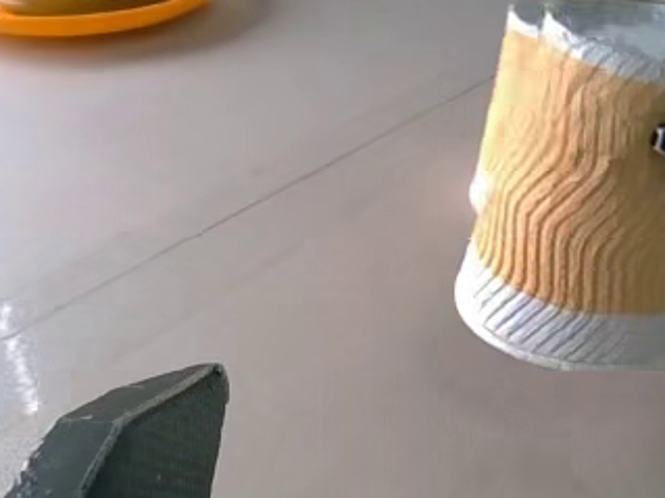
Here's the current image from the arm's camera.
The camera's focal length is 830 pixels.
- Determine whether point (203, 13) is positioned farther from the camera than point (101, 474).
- Yep.
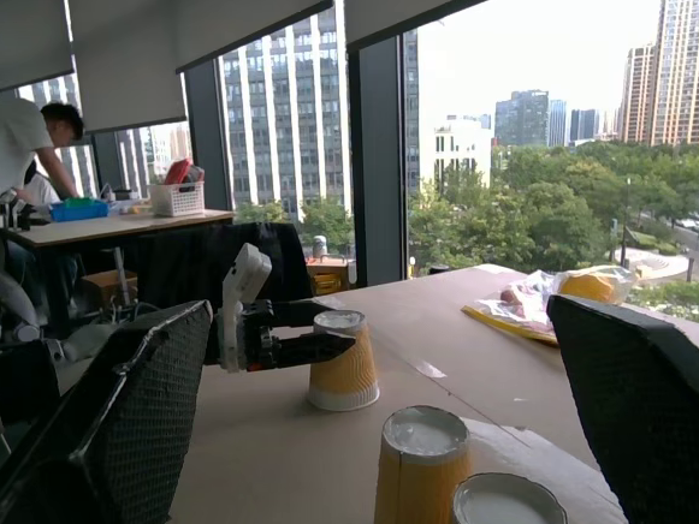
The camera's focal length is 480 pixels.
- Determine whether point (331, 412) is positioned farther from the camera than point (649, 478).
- Yep.
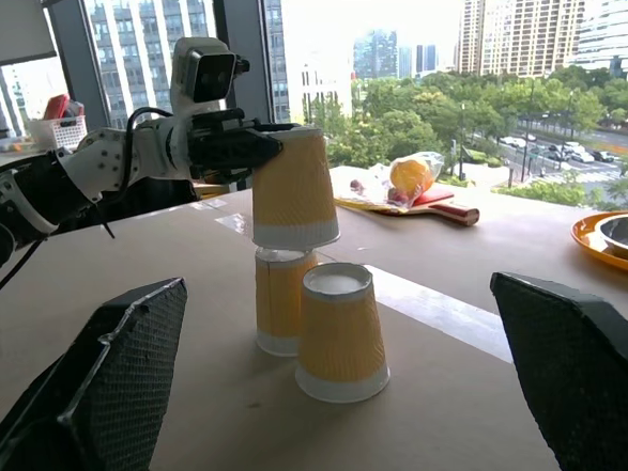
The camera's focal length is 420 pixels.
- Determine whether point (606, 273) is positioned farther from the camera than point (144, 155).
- Yep.
